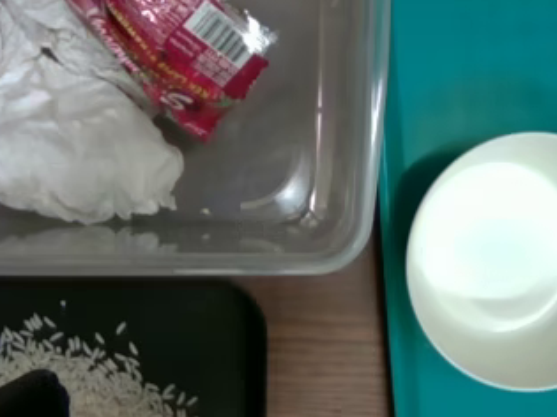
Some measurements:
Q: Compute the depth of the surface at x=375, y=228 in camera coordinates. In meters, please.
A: 0.299 metres or so.
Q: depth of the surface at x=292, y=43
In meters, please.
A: Looks like 0.293 metres.
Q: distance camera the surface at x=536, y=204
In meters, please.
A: It's about 0.293 metres away.
